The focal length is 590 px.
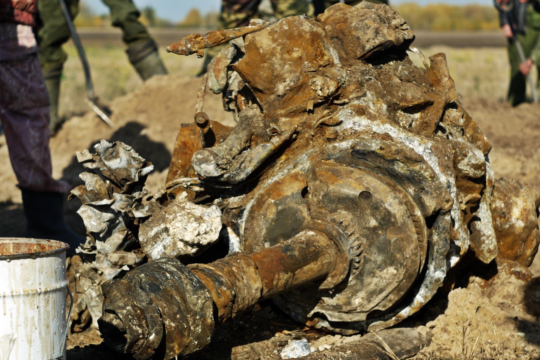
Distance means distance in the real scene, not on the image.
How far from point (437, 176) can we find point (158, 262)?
118 centimetres

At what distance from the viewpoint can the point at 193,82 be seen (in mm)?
6855

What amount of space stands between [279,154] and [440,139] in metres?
0.72

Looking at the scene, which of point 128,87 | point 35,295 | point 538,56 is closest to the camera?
point 35,295

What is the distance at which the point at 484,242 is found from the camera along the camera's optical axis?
2832 millimetres

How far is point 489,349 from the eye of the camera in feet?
8.41

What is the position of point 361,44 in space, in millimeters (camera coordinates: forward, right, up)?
(2787, 428, 636)

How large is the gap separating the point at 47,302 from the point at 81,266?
1.01 m

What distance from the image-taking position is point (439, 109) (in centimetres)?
280

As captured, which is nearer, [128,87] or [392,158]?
[392,158]

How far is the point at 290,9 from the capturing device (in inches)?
240

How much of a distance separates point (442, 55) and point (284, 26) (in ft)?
3.06

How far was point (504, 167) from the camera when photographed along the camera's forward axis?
5469mm

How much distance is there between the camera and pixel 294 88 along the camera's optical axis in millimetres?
2652

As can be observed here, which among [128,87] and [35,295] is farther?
[128,87]

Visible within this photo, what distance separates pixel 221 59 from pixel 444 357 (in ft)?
5.74

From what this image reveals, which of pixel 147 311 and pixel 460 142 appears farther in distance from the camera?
pixel 460 142

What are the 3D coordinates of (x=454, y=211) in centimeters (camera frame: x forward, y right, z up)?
(255, 79, -13)

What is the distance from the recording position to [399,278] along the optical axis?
2.39 metres

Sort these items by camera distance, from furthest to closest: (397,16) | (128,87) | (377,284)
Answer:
1. (128,87)
2. (397,16)
3. (377,284)

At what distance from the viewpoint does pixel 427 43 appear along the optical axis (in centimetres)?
2130

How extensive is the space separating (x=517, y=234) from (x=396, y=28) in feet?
4.25

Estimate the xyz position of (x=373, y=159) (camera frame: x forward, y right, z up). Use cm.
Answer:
(247, 43, 9)
